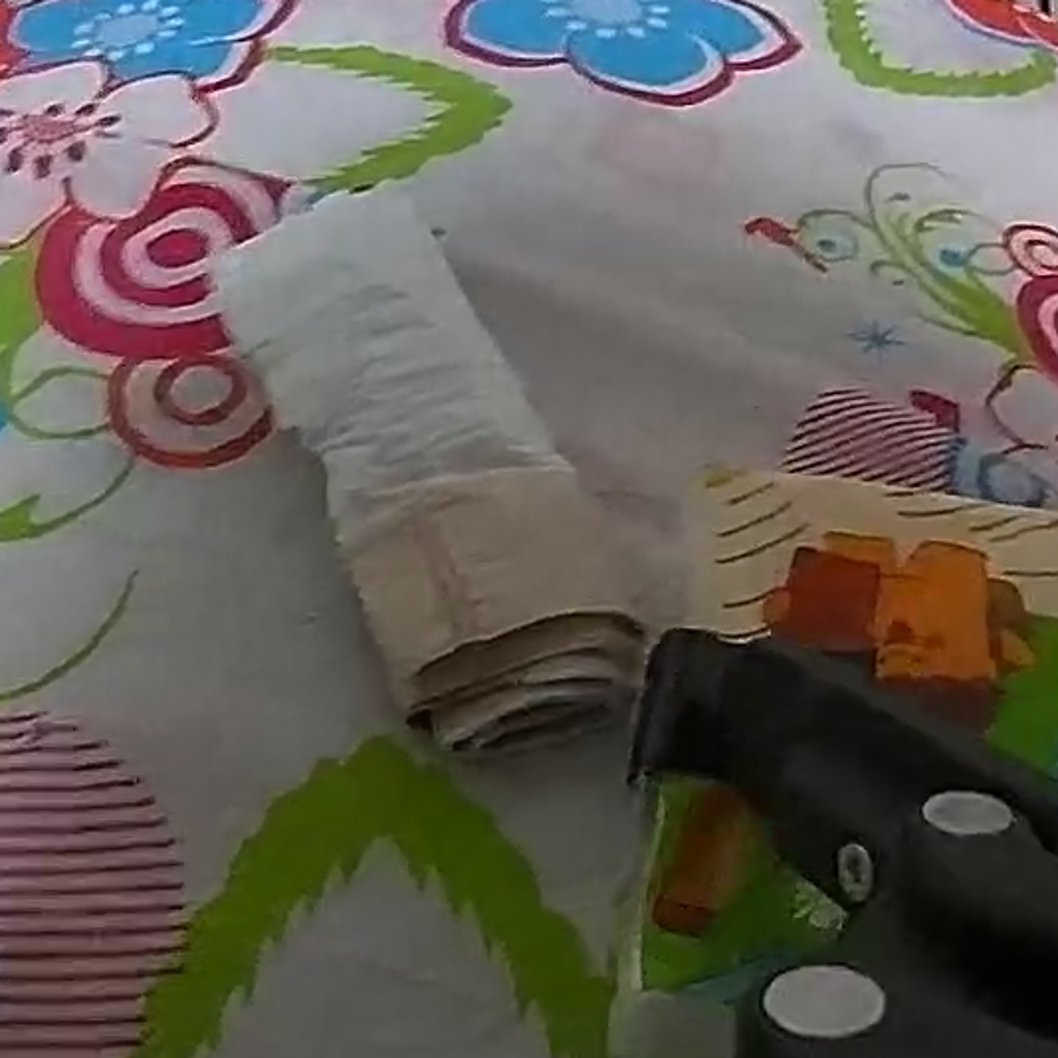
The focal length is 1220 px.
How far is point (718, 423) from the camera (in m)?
0.180
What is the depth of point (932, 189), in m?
0.216
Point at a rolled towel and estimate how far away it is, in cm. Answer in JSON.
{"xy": [423, 460], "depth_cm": 16.0}
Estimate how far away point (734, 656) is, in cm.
12.2
